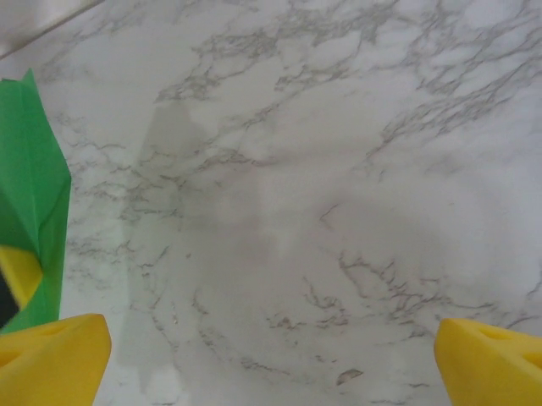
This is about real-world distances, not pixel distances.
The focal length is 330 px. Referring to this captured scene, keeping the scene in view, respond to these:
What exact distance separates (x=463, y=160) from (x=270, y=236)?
0.118 metres

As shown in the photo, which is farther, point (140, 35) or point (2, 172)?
point (140, 35)

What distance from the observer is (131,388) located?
0.223 metres

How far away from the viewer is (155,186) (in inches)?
10.45

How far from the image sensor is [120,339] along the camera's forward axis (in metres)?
0.238

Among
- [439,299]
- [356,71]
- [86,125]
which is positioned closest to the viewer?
[439,299]

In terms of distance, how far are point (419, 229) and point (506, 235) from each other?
3.9 cm

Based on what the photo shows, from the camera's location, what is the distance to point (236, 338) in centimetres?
20.2

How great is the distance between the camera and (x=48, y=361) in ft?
0.232

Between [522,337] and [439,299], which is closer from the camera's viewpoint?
[522,337]

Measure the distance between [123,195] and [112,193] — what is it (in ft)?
0.047

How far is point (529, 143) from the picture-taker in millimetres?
168

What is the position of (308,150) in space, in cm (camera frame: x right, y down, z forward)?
(2.5, -3.6, 21.8)

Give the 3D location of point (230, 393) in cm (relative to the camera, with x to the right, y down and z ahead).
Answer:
(-2.4, 11.1, 19.5)

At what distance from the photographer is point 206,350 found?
0.684 ft

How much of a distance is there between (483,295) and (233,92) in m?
0.211

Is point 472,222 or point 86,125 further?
point 86,125

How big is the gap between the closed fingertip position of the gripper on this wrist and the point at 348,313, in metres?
0.100

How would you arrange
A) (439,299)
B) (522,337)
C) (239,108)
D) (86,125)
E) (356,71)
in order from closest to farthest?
1. (522,337)
2. (439,299)
3. (356,71)
4. (239,108)
5. (86,125)

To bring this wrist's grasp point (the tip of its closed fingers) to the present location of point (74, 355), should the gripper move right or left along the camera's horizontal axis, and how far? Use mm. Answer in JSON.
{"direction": "left", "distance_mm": 48}

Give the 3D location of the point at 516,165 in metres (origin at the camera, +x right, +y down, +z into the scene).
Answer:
(0.125, -0.021, 0.168)

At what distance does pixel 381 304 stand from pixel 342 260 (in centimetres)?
3.1

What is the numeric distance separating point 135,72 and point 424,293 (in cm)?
30.9

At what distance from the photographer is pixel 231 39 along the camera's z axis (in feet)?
0.907

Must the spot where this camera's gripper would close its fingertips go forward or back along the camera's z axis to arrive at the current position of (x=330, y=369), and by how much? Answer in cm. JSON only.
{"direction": "forward", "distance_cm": 8.3}

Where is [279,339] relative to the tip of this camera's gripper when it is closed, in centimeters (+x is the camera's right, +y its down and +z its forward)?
(0.4, 4.1, 9.9)

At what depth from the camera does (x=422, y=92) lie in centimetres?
19.8
